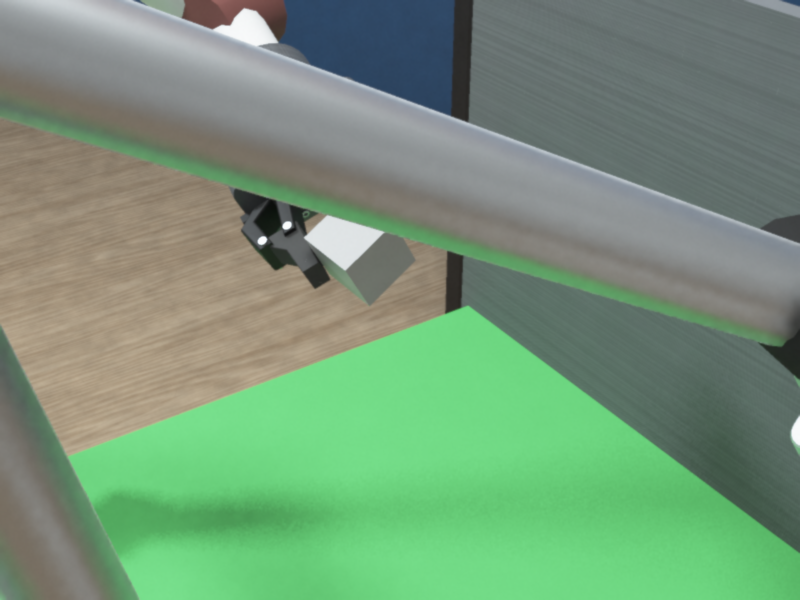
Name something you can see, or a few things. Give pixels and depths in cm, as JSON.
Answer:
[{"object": "block", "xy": [360, 256], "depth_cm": 51.5}]

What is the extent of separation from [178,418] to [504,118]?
0.417m

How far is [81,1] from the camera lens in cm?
32.4

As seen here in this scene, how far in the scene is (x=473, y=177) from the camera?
385 mm

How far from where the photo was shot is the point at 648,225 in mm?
425

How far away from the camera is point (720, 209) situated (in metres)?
0.814

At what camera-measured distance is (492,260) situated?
413mm

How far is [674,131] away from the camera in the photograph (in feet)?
2.721

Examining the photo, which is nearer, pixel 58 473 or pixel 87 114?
pixel 87 114

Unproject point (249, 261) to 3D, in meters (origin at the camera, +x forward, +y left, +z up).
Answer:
(2.830, 0.400, 0.102)

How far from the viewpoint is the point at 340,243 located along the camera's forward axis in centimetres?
52.3

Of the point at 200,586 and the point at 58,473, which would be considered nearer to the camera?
the point at 58,473

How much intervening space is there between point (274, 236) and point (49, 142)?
3151 mm

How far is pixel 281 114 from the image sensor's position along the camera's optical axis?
1.148 feet

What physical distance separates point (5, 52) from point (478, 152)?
164 mm

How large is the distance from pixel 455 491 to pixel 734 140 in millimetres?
369

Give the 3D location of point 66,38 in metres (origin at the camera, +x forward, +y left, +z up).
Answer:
(0.317, 0.099, 0.078)

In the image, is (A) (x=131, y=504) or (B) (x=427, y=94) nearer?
(A) (x=131, y=504)
